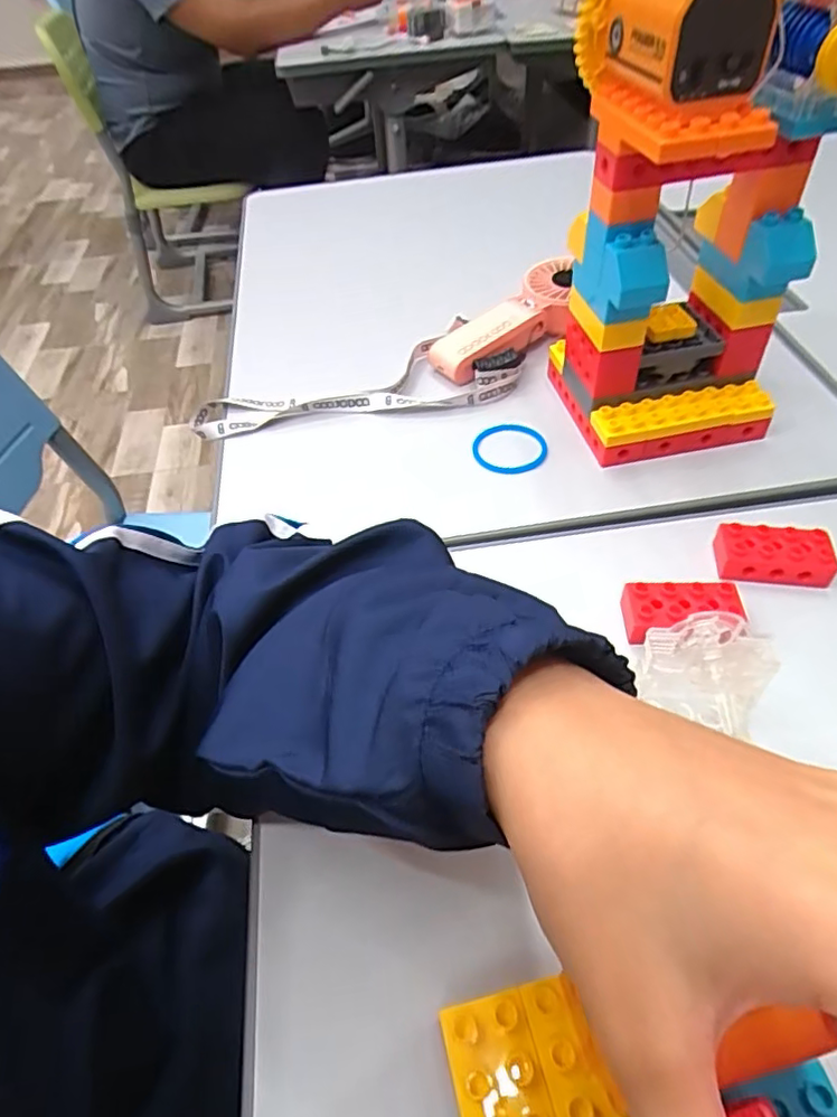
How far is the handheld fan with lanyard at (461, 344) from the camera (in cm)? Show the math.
Edge pixels: (196, 434), (572, 277)
Real size ≈ 34.1 cm
Size in pixels = √((572 − 196)² + (434 − 277)²) = 407 px
Focal length ≈ 650 px
Distance = focal length × real size ÷ size in pixels = 650 × 34.1 ÷ 407 = 54.5 cm
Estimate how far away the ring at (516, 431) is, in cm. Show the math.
Edge pixels: (471, 449), (548, 449)
Real size ≈ 5.8 cm
Size in pixels = 548 − 471 = 77 px
Distance = focal length × real size ÷ size in pixels = 650 × 5.8 ÷ 77 = 49.0 cm
